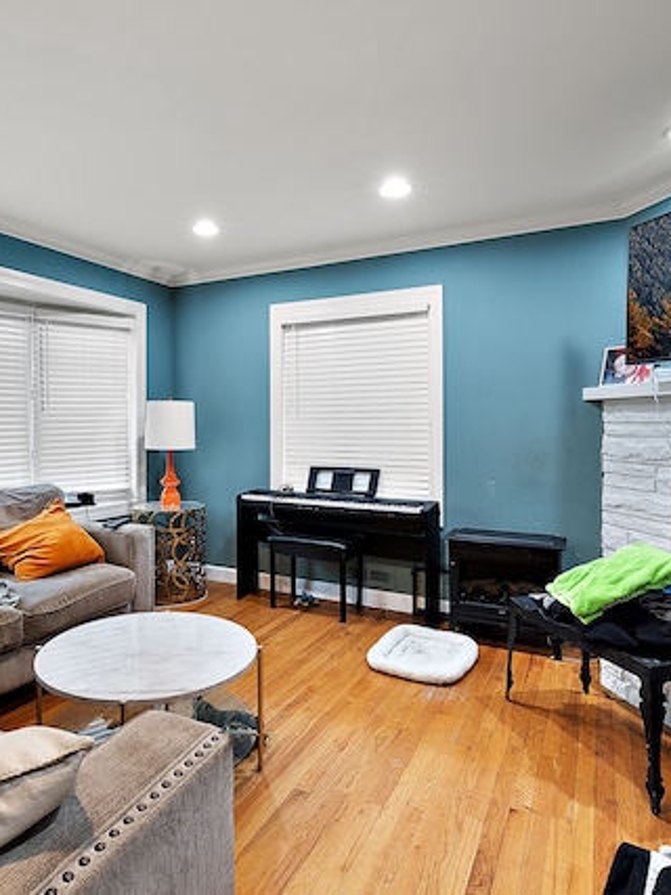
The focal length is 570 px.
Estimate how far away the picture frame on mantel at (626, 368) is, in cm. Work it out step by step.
Edges: (600, 366), (653, 366)
Physical size ≈ 28.0 cm
Apparent size = 653 − 600 = 53 px
Depth = focal length × physical size ÷ apparent size = 570 × 28.0 ÷ 53 = 301.1 cm
